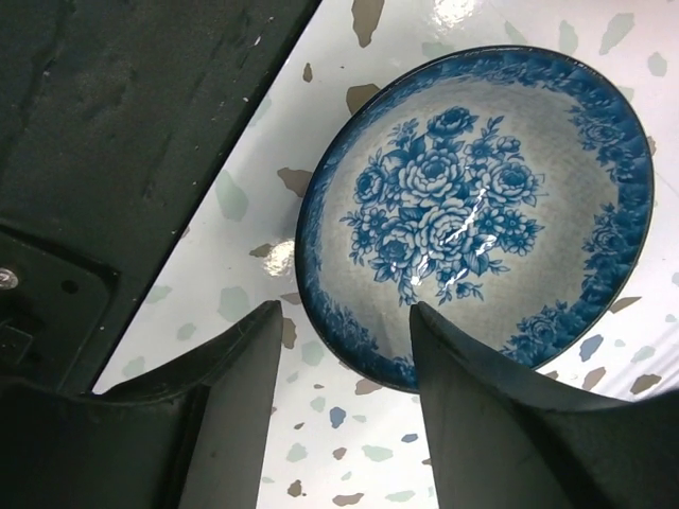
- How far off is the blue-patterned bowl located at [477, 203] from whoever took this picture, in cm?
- Close to 17.6 centimeters.
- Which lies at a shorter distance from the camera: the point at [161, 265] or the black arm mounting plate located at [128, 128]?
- Going with the black arm mounting plate located at [128, 128].
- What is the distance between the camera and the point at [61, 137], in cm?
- That's 15.1 centimeters.
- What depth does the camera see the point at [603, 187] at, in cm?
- 14.4 centimeters, roughly.
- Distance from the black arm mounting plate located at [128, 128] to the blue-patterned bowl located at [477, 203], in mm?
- My estimate is 140 millimeters.
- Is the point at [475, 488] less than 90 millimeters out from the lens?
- yes
